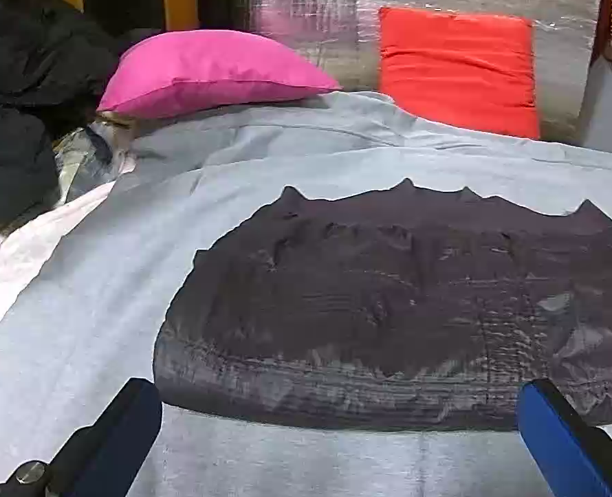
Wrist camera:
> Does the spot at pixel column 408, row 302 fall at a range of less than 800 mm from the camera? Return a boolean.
true
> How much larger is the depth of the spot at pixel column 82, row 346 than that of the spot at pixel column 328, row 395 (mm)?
98
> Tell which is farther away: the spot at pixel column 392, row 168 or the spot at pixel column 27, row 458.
spot at pixel column 392, row 168
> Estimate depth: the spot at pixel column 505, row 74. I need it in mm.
821
